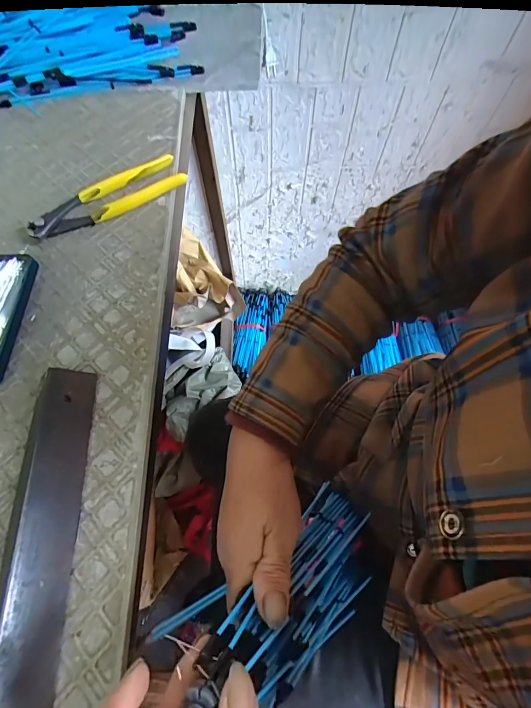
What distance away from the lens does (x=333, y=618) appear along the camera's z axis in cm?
30.0

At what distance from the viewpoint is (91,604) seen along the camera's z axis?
0.772ft

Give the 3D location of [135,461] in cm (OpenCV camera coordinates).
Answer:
(-10.0, 8.3, 27.3)

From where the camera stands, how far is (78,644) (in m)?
0.227

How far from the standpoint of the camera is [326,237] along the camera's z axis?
975mm

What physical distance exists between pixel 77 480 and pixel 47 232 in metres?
0.243

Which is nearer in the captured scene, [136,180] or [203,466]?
[136,180]

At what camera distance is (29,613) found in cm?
22.1

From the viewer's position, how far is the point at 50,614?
22.9 cm

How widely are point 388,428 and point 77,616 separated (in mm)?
319

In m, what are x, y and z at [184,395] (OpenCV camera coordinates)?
(-0.205, 0.105, 0.899)

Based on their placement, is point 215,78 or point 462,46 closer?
point 215,78

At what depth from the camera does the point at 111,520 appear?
256 millimetres

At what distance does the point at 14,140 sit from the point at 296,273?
797 millimetres

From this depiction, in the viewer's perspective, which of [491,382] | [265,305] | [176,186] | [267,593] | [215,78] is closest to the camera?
[491,382]

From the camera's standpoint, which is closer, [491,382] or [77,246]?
[491,382]

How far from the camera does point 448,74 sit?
0.605 m

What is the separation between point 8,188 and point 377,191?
0.732 meters

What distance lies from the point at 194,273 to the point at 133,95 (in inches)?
18.50

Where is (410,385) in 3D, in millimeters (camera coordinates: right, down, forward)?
(171, 37, 419)

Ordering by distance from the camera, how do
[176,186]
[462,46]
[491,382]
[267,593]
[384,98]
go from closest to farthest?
[491,382] < [267,593] < [176,186] < [462,46] < [384,98]

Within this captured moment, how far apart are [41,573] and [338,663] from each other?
307 mm

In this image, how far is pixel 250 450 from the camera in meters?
0.251
